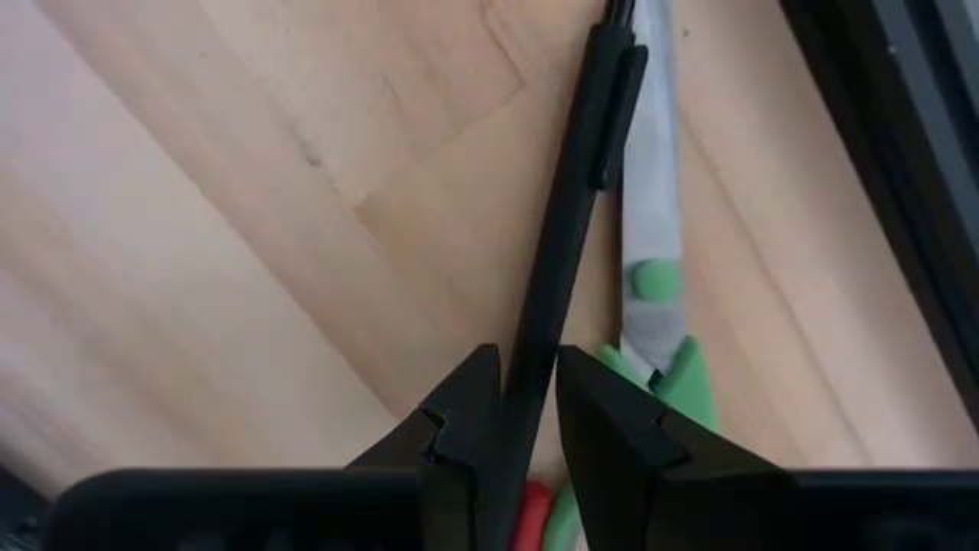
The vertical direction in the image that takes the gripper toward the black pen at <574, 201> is up.
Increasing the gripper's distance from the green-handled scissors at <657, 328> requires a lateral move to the left.
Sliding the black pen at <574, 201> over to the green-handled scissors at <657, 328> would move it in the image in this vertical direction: down.
